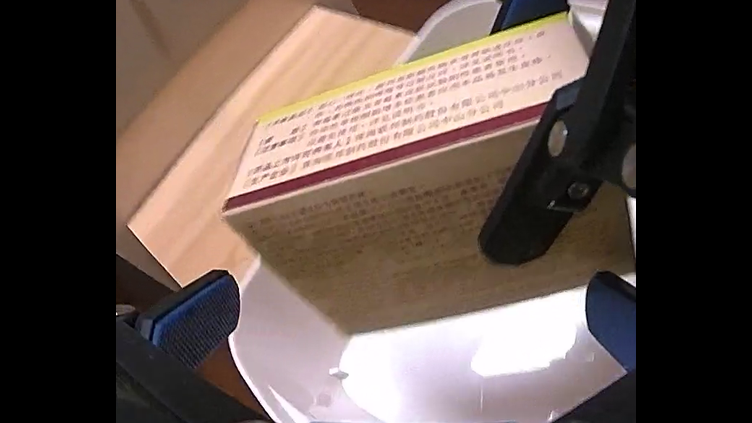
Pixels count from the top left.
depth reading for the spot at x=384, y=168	10.6 cm
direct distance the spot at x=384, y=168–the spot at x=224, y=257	36.5 cm
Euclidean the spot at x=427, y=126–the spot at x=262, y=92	45.0 cm
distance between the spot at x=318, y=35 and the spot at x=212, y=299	46.0 cm
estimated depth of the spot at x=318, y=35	54.0 cm
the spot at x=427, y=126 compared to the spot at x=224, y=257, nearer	The spot at x=427, y=126
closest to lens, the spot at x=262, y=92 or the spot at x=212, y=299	The spot at x=212, y=299
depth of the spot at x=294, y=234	12.1 cm
